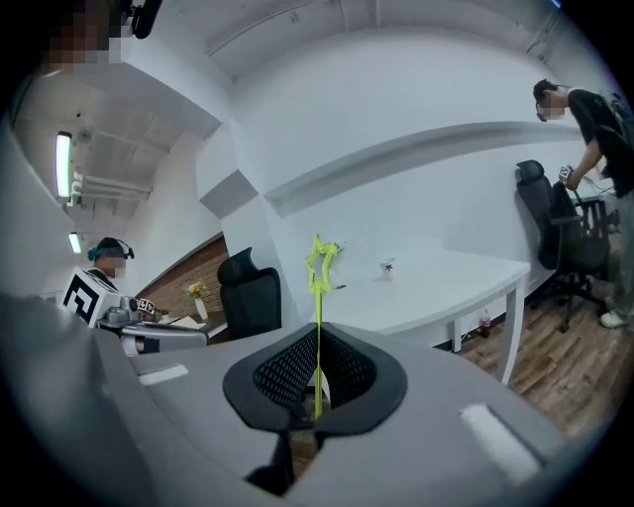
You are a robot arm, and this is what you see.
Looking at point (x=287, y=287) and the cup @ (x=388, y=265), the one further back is point (x=287, y=287).
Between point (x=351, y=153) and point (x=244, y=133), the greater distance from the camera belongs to point (x=244, y=133).
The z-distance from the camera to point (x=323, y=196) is 97.1 cm.
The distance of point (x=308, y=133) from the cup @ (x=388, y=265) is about 92.0 cm.
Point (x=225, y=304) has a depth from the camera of 82.7 cm.
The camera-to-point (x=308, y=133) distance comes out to 80.6 cm.
